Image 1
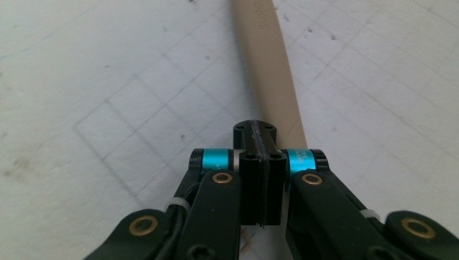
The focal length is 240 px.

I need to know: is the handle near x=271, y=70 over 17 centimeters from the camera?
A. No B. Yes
A
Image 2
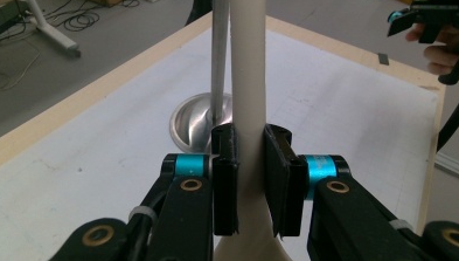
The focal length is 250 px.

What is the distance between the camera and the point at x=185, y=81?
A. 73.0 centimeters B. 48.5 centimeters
B
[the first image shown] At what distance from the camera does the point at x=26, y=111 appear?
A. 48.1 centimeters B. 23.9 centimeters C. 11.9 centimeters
C
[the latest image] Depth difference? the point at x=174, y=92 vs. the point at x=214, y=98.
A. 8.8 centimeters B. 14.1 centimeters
A
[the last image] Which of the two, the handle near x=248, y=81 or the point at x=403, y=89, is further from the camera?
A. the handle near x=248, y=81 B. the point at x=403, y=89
B
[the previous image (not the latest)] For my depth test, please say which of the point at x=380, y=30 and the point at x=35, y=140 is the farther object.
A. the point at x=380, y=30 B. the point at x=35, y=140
A
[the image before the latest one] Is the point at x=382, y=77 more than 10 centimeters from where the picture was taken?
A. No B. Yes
B
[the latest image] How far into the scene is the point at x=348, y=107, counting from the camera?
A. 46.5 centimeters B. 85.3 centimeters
A
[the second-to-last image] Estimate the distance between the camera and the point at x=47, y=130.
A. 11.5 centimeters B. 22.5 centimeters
A
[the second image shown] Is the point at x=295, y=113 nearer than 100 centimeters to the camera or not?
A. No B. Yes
B
